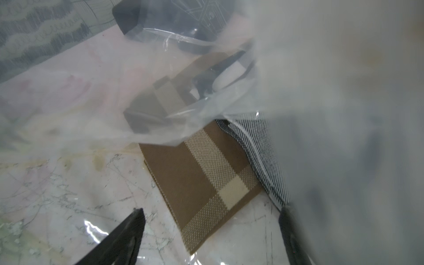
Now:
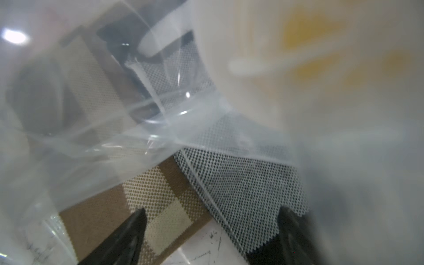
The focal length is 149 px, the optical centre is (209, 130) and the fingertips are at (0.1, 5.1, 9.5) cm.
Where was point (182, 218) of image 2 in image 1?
[242, 187]
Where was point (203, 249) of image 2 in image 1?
[260, 213]
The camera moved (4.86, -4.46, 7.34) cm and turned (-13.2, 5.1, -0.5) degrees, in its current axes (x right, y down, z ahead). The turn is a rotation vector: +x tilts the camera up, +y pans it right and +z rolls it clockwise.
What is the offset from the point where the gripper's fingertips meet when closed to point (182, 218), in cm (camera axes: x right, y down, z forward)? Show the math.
In image 1: (242, 187)
Lens distortion: small
Without the rotation = (242, 187) rotated by (13.2, -5.1, 0.5) degrees = (226, 150)
Disparity in y = 150 - 218 = -68 px
Pixels from centre = 150 - 130 = 20 px
Depth = (focal length * move down - pixels from centre * move ahead) / disparity = (149 * (-4.46) - 20 * 7.34) / (-68) = (-664.54 - 146.8) / (-68) = -811.34 / (-68) = 11.9 cm
Right of the camera ≈ -2.2 cm
Down from the camera ≈ 6.6 cm
Offset = (right, down, depth) - fingertips = (-2.2, 6.6, 11.9) - (0.1, 5.1, 9.5) = (-2.3, 1.5, 2.4) cm
Between the fingers? no
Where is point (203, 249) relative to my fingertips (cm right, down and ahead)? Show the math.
In image 1: (260, 213)
Lens distortion: small
Without the rotation = (260, 213) rotated by (13.2, -5.1, 0.5) degrees = (241, 171)
Disparity in y = 171 - 249 = -78 px
Pixels from centre = 171 - 130 = 41 px
Depth = (focal length * move down - pixels from centre * move ahead) / disparity = (149 * (-4.46) - 41 * 7.34) / (-78) = (-664.54 - 300.94) / (-78) = -965.48 / (-78) = 12.4 cm
Right of the camera ≈ -0.5 cm
Down from the camera ≈ 9.3 cm
Offset = (right, down, depth) - fingertips = (-0.5, 9.3, 12.4) - (0.1, 5.1, 9.5) = (-0.6, 4.2, 2.9) cm
Between the fingers? no
